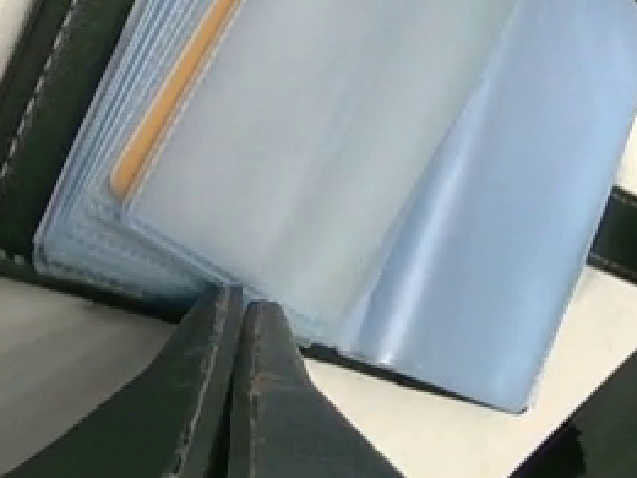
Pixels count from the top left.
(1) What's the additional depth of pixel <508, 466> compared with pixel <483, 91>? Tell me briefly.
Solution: 2.8 in behind.
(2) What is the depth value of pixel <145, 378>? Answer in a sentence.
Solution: It's roughly 4.2 in from the lens.
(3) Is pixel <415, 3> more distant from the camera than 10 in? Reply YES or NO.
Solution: NO
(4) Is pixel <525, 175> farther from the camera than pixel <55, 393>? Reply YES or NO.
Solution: YES
